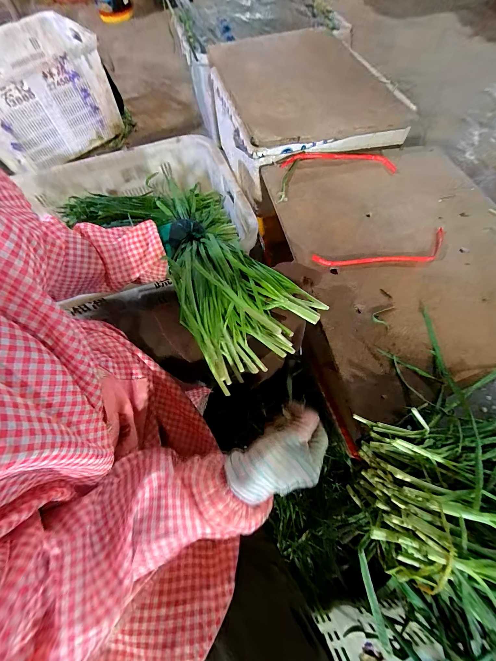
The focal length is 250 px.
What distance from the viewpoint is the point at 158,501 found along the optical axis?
0.864ft

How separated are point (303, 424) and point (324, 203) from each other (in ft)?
1.75

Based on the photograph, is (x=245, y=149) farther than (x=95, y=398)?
Yes

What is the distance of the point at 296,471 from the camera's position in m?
0.27

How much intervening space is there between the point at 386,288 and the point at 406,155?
18.61 inches

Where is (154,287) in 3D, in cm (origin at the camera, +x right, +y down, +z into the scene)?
(-22.4, -10.3, 59.3)

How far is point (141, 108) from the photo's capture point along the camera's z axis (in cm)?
145.5

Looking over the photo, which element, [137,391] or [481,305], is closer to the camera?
[137,391]

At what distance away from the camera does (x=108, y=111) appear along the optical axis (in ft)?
3.98

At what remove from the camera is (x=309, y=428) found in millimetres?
294

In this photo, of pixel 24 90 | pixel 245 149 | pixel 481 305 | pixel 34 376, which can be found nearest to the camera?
pixel 34 376

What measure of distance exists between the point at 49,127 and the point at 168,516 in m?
1.61

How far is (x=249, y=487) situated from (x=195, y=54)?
4.690ft

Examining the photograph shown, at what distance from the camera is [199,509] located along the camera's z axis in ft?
0.84

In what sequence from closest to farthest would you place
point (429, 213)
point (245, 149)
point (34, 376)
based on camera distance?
point (34, 376) → point (429, 213) → point (245, 149)

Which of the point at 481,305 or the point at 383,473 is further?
the point at 481,305

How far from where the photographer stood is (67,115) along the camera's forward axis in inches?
44.25

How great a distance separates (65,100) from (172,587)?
5.584 ft

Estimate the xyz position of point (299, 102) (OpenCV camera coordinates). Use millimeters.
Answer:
(145, -648, 703)

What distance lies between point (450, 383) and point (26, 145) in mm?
1714

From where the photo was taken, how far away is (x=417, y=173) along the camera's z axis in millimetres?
652

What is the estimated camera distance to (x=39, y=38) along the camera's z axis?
114.4 cm

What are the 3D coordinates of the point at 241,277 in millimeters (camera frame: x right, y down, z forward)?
(-9, -82, 378)
